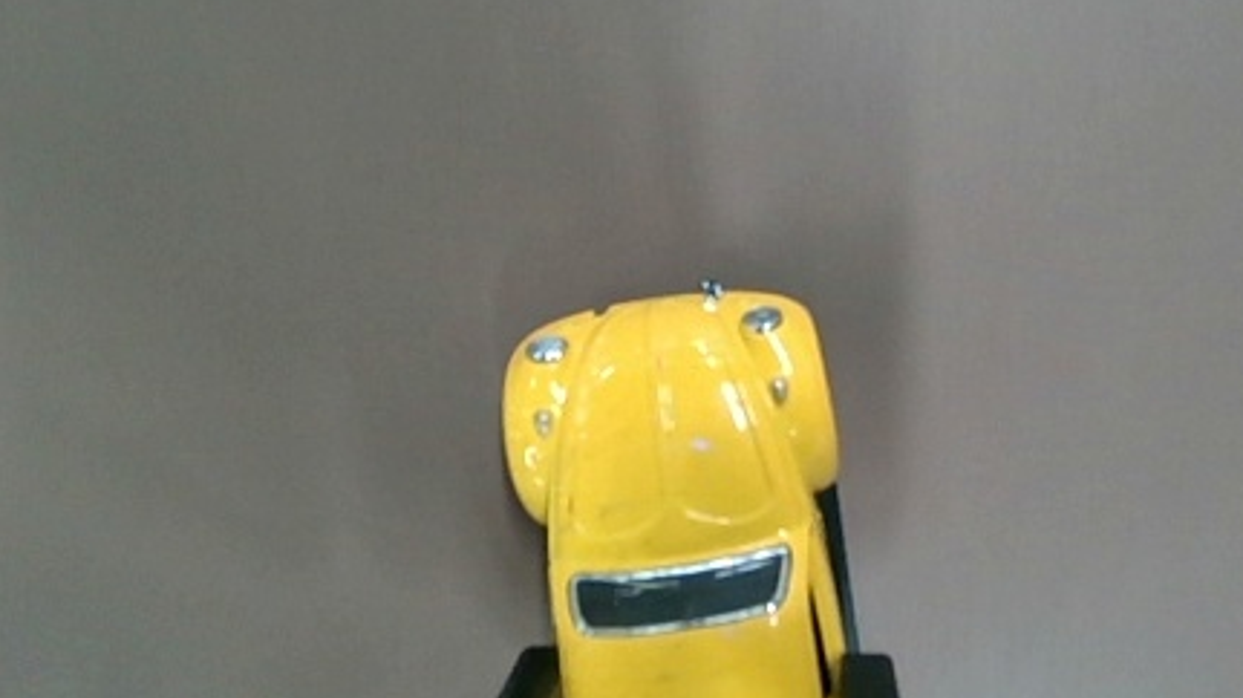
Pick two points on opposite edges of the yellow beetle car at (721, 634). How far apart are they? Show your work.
Physical size ≈ 3.8 cm
Opposite edges: (559, 665), (843, 612)
Apparent size = √((843 - 559)² + (665 - 612)²) = 289 px
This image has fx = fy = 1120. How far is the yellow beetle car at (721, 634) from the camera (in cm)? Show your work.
Depth = focal length × physical size / apparent size = 1120 × 3.8 / 289 = 14.7 cm
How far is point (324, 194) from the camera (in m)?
0.167
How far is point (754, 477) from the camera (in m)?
0.145
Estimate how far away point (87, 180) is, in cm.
16.5
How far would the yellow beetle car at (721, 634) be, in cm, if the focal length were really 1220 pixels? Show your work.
Depth = focal length × physical size / apparent size = 1220 × 3.8 / 289 = 16.0 cm
